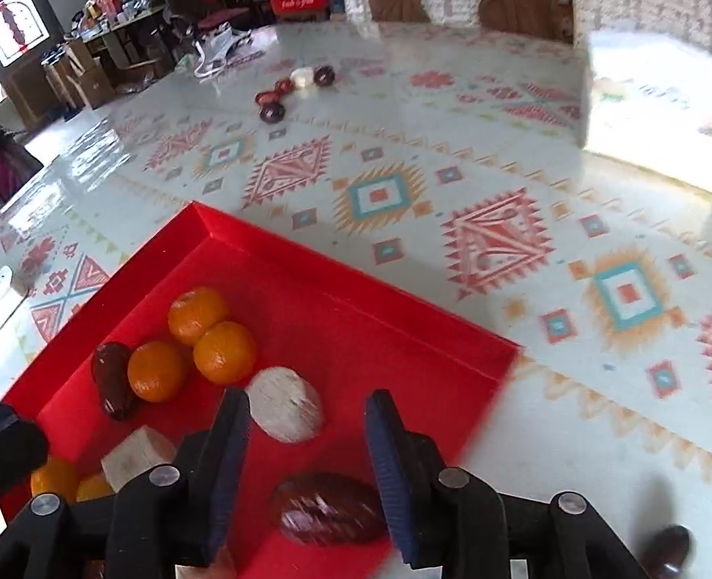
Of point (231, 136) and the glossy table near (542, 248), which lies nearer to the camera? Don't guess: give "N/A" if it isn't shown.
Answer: The glossy table near (542, 248).
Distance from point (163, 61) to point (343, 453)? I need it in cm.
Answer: About 404.8 cm.
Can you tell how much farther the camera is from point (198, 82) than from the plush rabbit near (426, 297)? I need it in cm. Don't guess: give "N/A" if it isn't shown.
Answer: N/A
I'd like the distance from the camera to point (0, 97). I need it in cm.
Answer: About 282.5 cm.
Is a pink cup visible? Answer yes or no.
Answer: No.
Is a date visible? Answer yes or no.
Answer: Yes.
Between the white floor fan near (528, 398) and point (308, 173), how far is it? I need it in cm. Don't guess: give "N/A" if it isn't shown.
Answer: N/A
